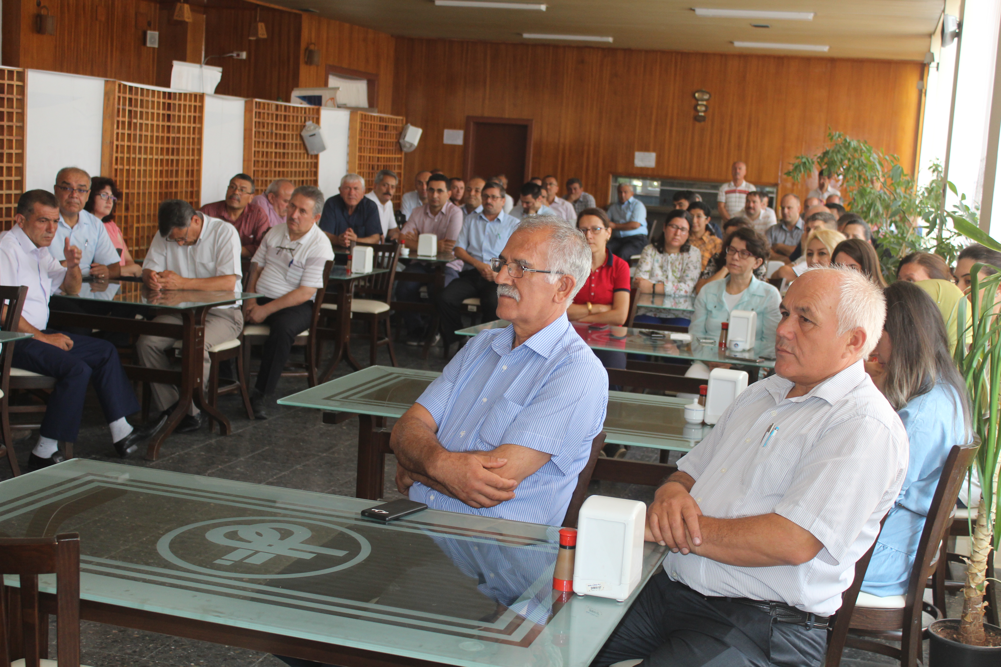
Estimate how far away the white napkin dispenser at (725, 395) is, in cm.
283.6
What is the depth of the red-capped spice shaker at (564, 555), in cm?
149.4
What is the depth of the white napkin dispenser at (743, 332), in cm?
416.0
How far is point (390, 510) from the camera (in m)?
1.82
